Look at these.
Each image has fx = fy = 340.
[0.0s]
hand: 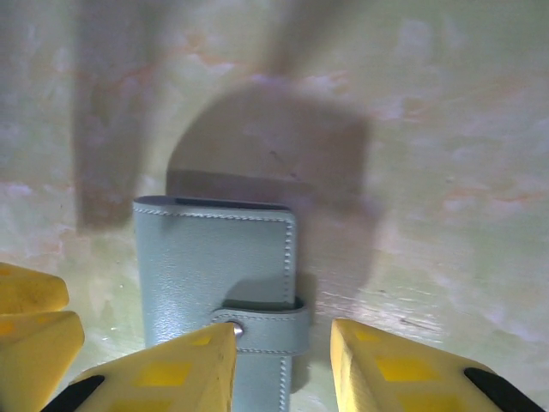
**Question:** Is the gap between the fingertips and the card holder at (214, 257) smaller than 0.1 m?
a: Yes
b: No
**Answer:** a

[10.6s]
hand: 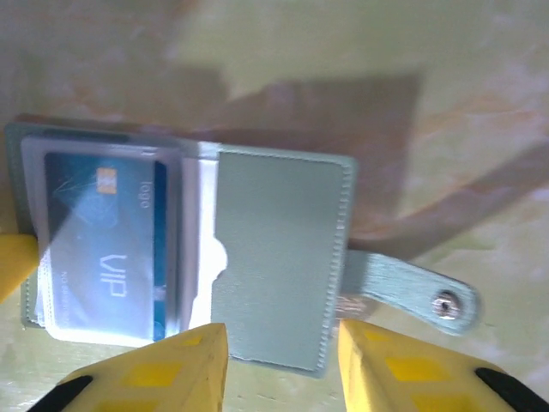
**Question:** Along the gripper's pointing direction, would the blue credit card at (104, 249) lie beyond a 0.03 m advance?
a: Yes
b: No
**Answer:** a

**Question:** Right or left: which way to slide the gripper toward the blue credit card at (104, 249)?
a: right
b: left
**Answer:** b

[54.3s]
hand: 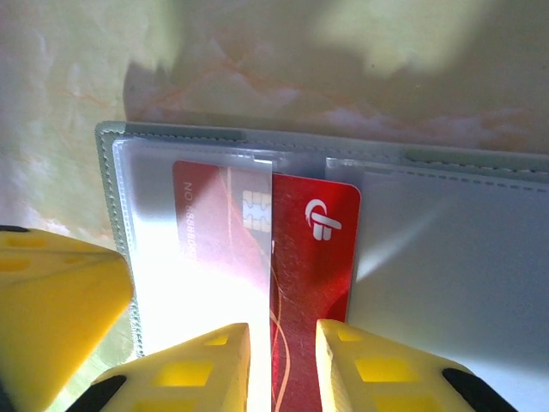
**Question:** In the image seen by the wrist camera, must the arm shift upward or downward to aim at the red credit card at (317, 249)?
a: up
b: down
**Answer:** a

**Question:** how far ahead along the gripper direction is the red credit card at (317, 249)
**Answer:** 0.006 m

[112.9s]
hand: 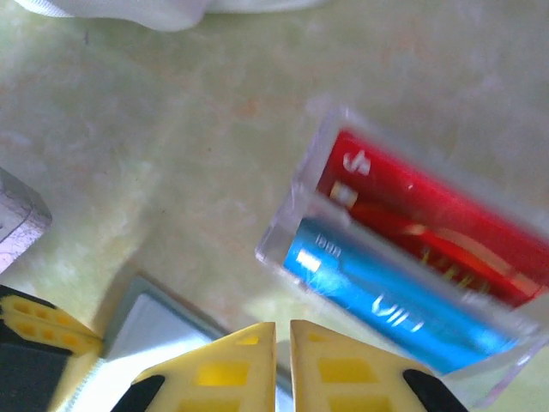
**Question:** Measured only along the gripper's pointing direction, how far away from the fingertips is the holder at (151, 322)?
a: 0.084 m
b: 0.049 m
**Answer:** a

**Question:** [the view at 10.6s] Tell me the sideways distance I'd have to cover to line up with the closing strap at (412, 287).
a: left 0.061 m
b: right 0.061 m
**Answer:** b

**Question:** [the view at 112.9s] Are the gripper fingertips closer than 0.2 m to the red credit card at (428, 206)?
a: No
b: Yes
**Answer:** b

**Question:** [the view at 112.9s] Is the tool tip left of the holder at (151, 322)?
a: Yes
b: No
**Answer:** b

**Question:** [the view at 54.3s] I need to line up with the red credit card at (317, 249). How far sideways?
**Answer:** Right 0.009 m

